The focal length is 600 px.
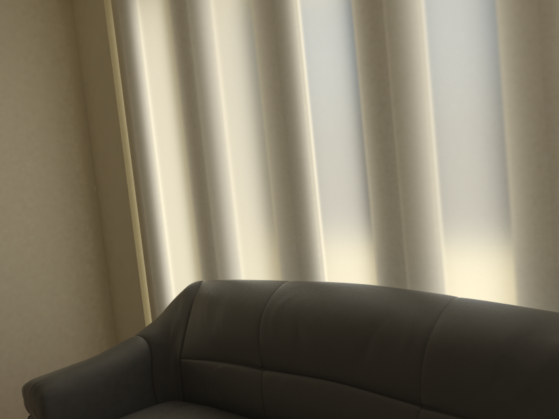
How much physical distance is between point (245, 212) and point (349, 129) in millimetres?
727

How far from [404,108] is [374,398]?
1039mm

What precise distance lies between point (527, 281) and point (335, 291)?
66cm

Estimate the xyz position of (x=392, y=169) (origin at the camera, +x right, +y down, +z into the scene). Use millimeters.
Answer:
(433, -152, 2316)

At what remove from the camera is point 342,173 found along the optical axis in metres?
2.47

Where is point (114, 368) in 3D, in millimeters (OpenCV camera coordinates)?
(-703, 679, 2562)

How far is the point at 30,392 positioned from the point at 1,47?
197cm

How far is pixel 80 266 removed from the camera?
3.68 meters

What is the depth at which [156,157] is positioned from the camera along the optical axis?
3.27 meters

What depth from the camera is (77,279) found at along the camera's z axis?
366 centimetres

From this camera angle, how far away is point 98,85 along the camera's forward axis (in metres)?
3.58

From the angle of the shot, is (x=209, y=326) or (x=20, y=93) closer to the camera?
(x=209, y=326)

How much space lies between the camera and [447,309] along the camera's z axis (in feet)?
6.37

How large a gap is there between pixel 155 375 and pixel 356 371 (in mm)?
1060

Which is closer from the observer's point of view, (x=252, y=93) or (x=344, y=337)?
(x=344, y=337)

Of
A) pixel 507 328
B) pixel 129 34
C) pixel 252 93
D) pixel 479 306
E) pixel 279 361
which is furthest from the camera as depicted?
pixel 129 34

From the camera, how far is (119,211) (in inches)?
143

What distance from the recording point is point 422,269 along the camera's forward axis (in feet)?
7.53

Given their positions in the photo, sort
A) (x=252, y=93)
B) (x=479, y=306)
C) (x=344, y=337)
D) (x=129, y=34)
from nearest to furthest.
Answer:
(x=479, y=306)
(x=344, y=337)
(x=252, y=93)
(x=129, y=34)

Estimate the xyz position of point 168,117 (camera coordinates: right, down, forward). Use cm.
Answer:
(-59, -49, 316)

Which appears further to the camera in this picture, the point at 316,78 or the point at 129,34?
the point at 129,34

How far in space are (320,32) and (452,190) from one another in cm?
84

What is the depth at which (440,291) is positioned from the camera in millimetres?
2257
